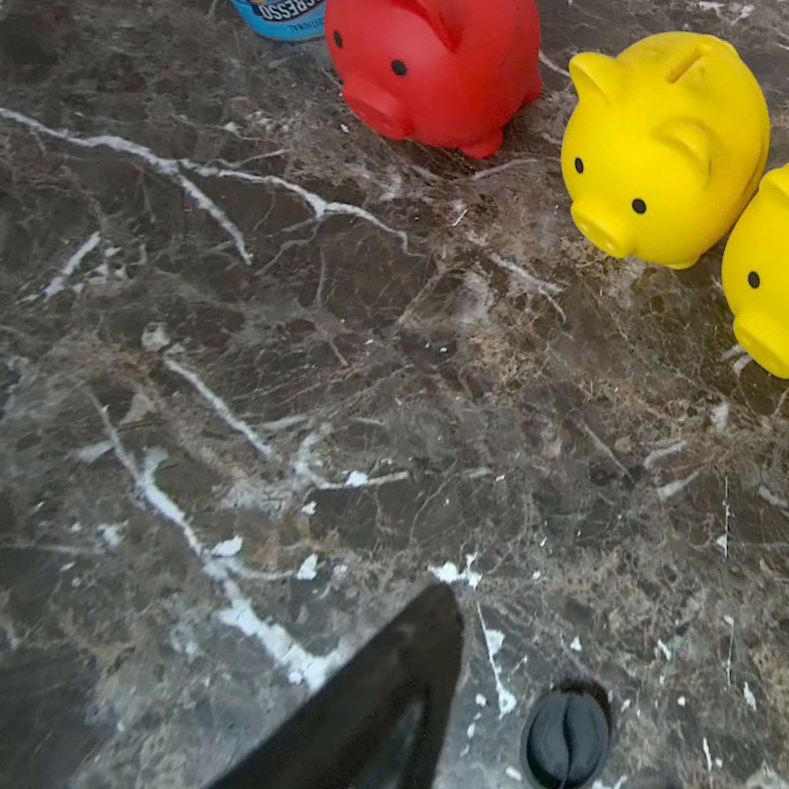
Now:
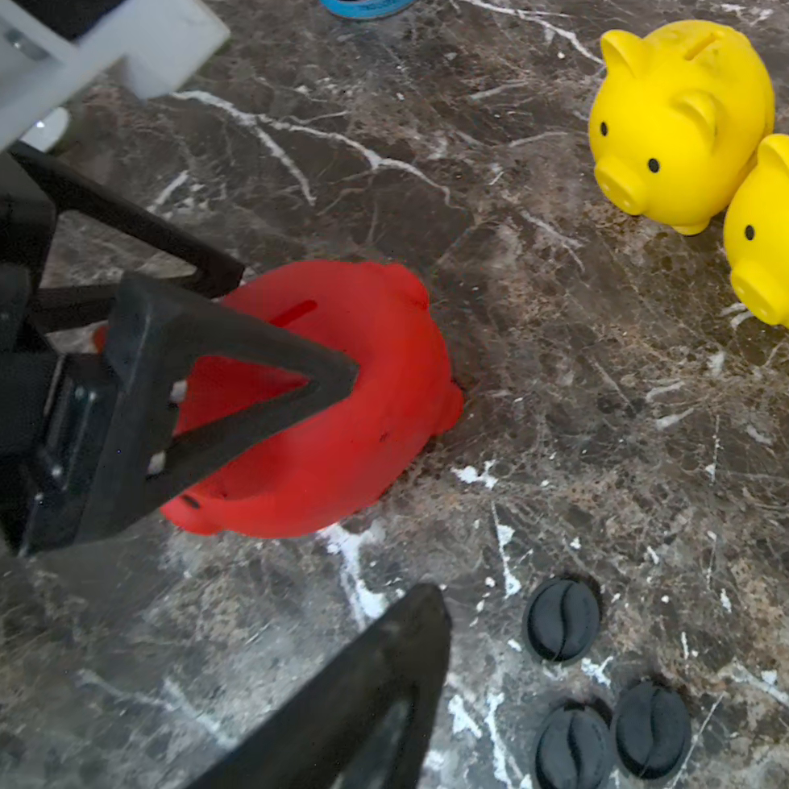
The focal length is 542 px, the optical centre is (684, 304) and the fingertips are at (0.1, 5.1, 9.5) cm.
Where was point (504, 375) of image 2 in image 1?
[483, 450]
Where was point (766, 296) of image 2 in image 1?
[776, 350]
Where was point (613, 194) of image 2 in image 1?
[594, 236]
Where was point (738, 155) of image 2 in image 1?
[734, 185]
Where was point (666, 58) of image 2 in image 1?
[645, 81]
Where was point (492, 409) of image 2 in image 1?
[471, 491]
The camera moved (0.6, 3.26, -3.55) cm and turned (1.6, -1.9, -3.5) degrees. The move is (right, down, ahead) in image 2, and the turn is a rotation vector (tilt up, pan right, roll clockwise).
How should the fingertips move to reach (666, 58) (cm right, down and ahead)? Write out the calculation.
Same point in image 1: (645, 81)
Lens distortion: small, but non-square pixels can throw off triangulation
Estimated depth ≈ 28.6 cm
Right of the camera ≈ -1.0 cm
Down from the camera ≈ -12.1 cm
From the fingertips = (right, down, depth) − fingertips = (-1.0, -12.1, 28.6) − (0.1, 5.1, 9.5) = (-1.1, -17.2, 19.1) cm
Between the fingers? no
